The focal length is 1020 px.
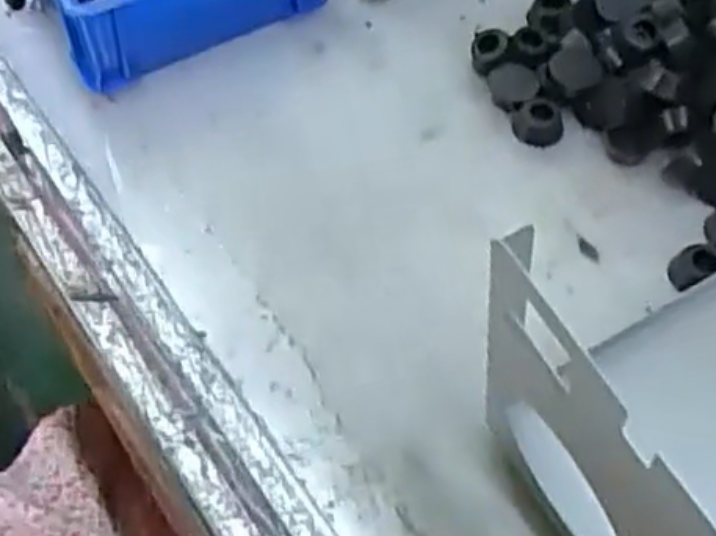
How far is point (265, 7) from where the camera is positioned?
554 mm

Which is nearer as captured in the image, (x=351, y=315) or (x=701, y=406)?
(x=701, y=406)

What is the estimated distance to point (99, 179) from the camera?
484 millimetres

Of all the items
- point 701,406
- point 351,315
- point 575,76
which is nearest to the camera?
point 701,406

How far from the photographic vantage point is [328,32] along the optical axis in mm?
550

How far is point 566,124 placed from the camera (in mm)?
517

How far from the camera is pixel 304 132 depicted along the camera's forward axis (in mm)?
514

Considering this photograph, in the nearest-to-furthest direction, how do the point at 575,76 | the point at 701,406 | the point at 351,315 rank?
the point at 701,406, the point at 351,315, the point at 575,76

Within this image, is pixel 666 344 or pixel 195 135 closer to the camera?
pixel 666 344

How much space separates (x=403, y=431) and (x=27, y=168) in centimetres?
22.4

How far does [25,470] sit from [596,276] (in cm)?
31.7

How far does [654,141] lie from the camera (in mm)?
501

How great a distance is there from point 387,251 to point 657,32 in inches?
6.69

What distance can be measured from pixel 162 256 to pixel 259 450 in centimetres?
10.5

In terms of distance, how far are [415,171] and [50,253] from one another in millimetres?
183

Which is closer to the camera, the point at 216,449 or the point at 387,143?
the point at 216,449

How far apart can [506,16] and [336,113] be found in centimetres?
11.7

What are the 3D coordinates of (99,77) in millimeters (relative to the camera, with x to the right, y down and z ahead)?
(-132, -97, 504)

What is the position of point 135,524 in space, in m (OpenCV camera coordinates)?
(-0.119, 0.136, 0.544)

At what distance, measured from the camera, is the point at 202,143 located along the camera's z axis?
1.664 feet

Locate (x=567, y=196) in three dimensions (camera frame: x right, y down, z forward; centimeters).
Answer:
(10.1, -3.5, 50.0)

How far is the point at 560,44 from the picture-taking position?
1.714ft

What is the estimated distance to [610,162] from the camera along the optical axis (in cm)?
50.8
